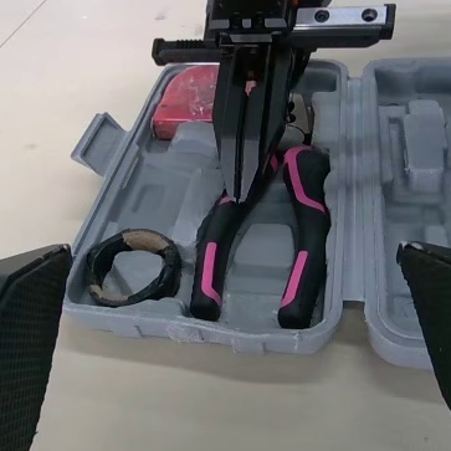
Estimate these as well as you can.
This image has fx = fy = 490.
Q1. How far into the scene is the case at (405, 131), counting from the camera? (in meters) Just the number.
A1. 0.243

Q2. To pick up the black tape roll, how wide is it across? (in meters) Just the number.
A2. 0.042

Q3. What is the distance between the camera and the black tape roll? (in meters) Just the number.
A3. 0.224

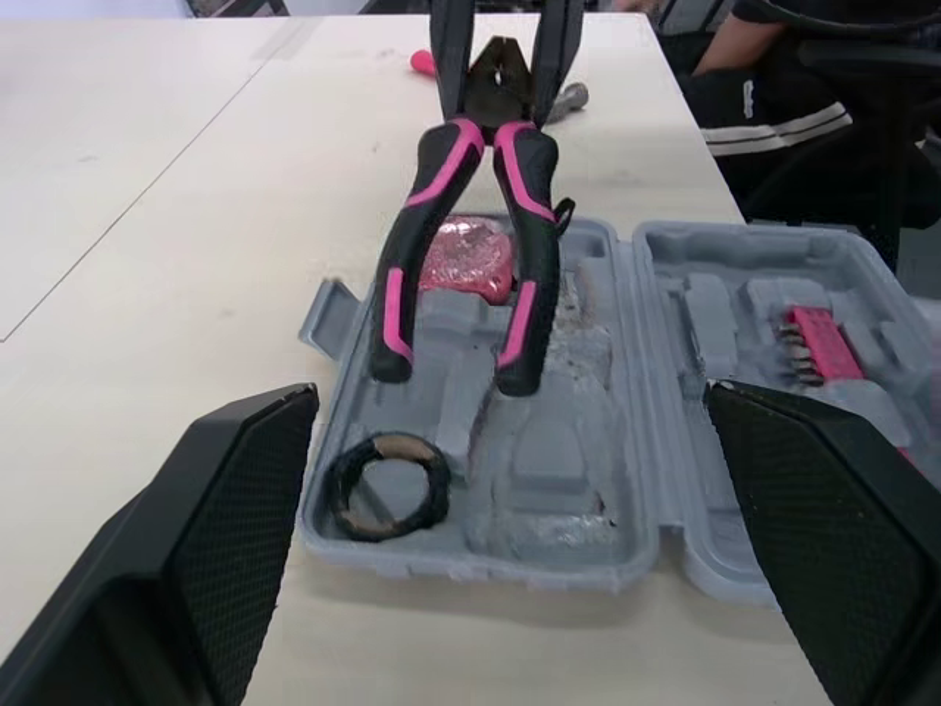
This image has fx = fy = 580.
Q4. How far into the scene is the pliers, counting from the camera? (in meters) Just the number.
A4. 0.210

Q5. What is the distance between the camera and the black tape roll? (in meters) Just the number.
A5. 0.220

